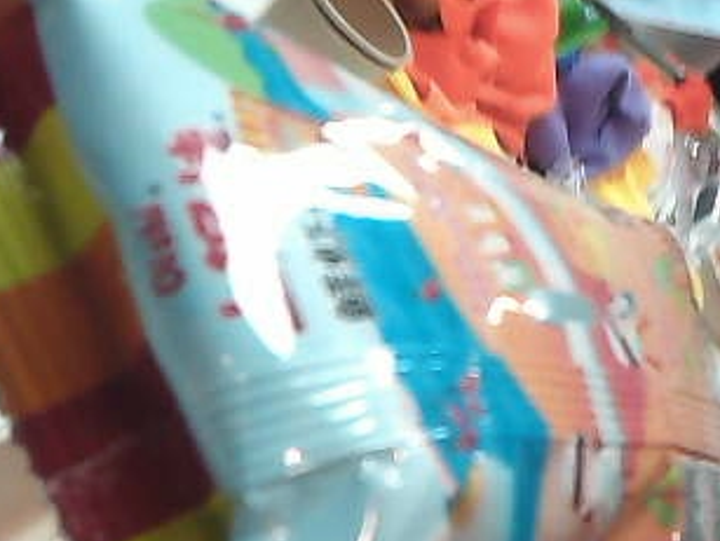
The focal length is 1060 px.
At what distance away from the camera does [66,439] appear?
7.2 centimetres

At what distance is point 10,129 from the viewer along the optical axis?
78 millimetres

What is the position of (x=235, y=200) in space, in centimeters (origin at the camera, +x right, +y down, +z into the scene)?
(-0.9, -0.5, 7.9)

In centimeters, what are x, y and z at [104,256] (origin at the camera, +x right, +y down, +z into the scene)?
(-1.7, -0.1, 7.5)

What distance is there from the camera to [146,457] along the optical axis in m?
0.073

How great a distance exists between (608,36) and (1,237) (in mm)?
1195

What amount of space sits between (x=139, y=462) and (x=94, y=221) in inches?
0.66

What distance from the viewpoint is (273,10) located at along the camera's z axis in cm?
55.9

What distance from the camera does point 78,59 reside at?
0.077 meters

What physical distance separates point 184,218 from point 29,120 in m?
0.013

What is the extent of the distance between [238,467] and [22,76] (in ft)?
0.104

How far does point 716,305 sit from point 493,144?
1.126 feet

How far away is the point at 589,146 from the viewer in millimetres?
957

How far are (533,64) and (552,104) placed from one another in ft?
0.179

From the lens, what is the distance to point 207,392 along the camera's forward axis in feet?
0.236

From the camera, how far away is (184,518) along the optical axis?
0.237 feet

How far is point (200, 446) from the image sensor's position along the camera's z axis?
7.2 centimetres

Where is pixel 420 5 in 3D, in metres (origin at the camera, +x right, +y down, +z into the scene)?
(0.047, -0.201, 0.823)
